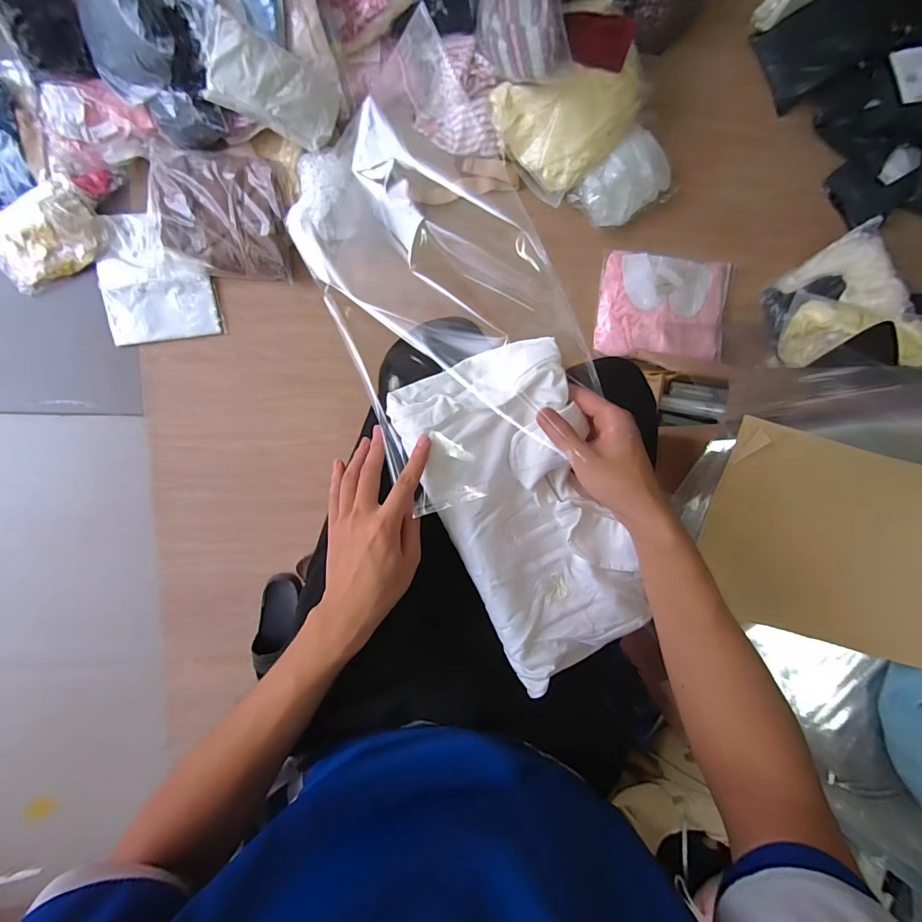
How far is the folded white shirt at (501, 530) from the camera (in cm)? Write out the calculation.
Opposite edges: (437, 321), (606, 644)
True size ≈ 35.2 cm
Size in pixels = √((606 - 437)² + (644 - 321)²) = 365 px
Focal length ≈ 420 px
Depth = focal length · true size / size in pixels = 420 · 35.2 / 365 = 40.5 cm
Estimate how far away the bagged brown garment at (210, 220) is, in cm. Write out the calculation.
Opposite edges: (147, 210), (285, 210)
True size ≈ 28.4 cm
Size in pixels = 285 - 147 = 138 px
Depth = focal length · true size / size in pixels = 420 · 28.4 / 138 = 86.4 cm
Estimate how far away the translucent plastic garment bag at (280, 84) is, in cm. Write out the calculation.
Opposite edges: (206, 37), (341, 106)
True size ≈ 28.5 cm
Size in pixels = √((341 - 206)² + (106 - 37)²) = 152 px
Depth = focal length · true size / size in pixels = 420 · 28.5 / 152 = 78.8 cm
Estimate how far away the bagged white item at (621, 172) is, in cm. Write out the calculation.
Opposite edges: (588, 219), (662, 148)
True size ≈ 23.7 cm
Size in pixels = √((662 - 588)² + (219 - 148)²) = 103 px
Depth = focal length · true size / size in pixels = 420 · 23.7 / 103 = 96.6 cm
